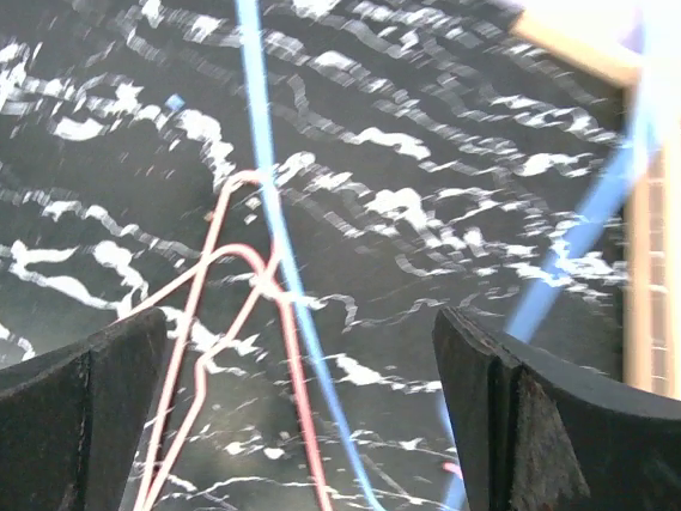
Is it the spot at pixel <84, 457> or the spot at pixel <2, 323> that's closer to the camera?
The spot at pixel <84, 457> is nearer.
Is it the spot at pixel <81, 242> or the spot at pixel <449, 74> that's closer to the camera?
The spot at pixel <81, 242> is nearer.
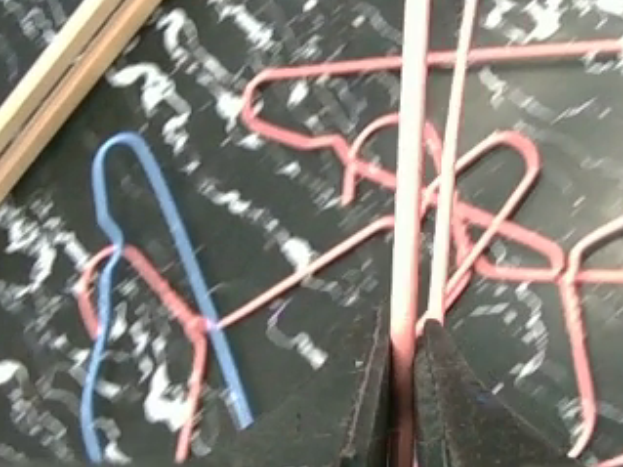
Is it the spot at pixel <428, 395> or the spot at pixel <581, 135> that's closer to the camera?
The spot at pixel <428, 395> is nearer.
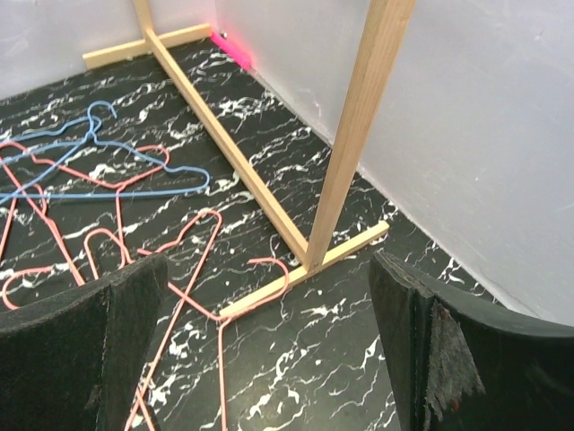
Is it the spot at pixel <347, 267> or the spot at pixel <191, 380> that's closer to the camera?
The spot at pixel <191, 380> is nearer.
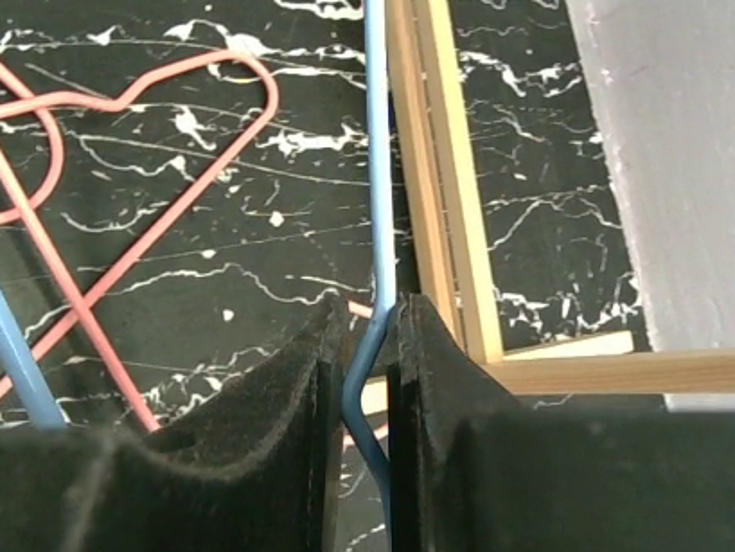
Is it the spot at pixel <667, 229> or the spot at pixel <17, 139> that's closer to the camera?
The spot at pixel <17, 139> is nearer.
